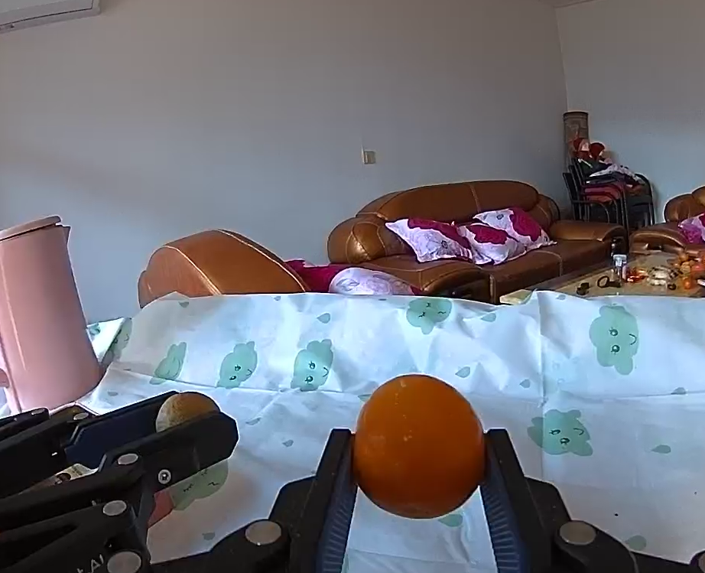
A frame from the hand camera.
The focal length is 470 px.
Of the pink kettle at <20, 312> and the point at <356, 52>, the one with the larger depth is the point at <356, 52>.
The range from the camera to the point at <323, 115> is 2.89 metres.
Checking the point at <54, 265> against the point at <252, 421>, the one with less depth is the point at <252, 421>.
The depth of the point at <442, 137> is 3.43 metres.
